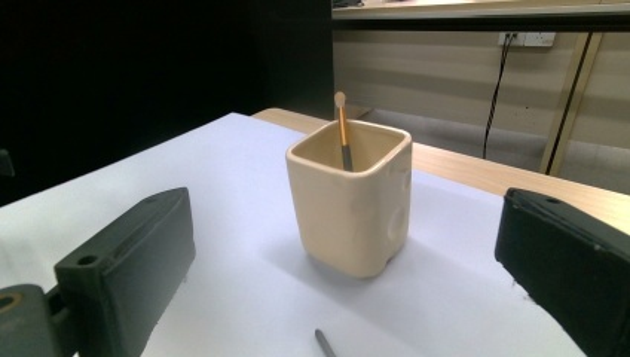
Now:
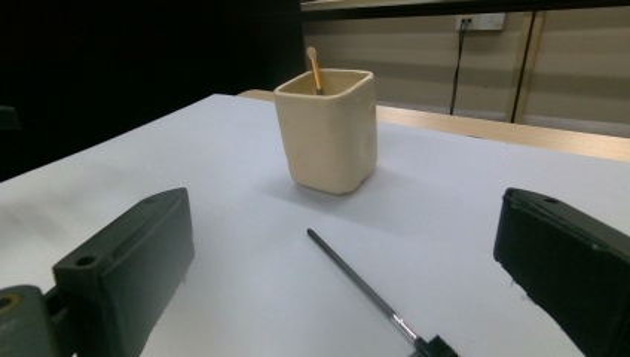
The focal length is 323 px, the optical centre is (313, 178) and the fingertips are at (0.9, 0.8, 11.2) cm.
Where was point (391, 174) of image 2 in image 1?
[422, 250]
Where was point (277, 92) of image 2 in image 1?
[289, 155]
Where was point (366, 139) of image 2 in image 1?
[396, 216]
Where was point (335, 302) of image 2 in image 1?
out of view
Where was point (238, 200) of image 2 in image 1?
[239, 267]
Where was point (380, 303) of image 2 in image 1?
out of view
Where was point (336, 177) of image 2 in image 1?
[356, 260]
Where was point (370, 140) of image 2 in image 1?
[402, 216]
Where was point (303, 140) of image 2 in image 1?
[319, 215]
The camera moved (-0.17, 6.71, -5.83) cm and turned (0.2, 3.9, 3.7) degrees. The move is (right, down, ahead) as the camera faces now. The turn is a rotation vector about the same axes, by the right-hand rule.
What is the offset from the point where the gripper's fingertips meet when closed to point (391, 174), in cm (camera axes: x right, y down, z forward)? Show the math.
Match in image 1: (422, 250)
Lens distortion: small
Without the rotation = (422, 250) rotated by (-0.2, -3.9, -3.7) degrees = (402, 243)
Shift in y = 243 - 174 = 69 px
Pixels from centre = 243 - 178 = 65 px
Depth = (focal length · move down - pixels from centre · move ahead) / shift = (323 · 6.71 - 65 · (-5.83)) / 69 = (2167.33 - (-378.95)) / 69 = 2546.28 / 69 = 36.9 cm
Right of the camera = (x - centre x) · depth / focal length = (391 - 313) · 36.9 / 323 = 8.9 cm
Down from the camera = (y - centre y) · depth / focal length = (174 - 178) · 36.9 / 323 = -0.5 cm
Offset = (right, down, depth) - fingertips = (8.9, -0.5, 36.9) - (0.9, 0.8, 11.2) = (8.0, -1.3, 25.7) cm
Would closing now pinch that exact spot? no
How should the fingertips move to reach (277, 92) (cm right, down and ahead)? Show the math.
Match in image 1: (289, 155)
Lens distortion: small
Without the rotation = (289, 155) rotated by (-0.2, -3.9, -3.7) degrees = (265, 158)
Shift in y = 158 - 92 = 66 px
Pixels from centre = 158 - 178 = -20 px
Depth = (focal length · move down - pixels from centre · move ahead) / shift = (323 · 6.71 - (-20) · (-5.83)) / 66 = (2167.33 - 116.6) / 66 = 2050.73 / 66 = 31.1 cm
Right of the camera = (x - centre x) · depth / focal length = (277 - 313) · 31.1 / 323 = -3.5 cm
Down from the camera = (y - centre y) · depth / focal length = (92 - 178) · 31.1 / 323 = -8.3 cm
Offset = (right, down, depth) - fingertips = (-3.5, -8.3, 31.1) - (0.9, 0.8, 11.2) = (-4.4, -9.1, 19.9) cm
Would closing now pinch that exact spot? no
